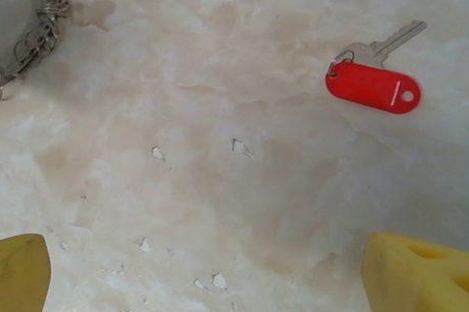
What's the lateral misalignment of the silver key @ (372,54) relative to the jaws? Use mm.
right by 95mm

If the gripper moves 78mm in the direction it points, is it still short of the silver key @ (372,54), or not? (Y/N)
Y

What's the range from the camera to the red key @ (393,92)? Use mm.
approx. 213mm

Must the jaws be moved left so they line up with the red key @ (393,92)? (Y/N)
N

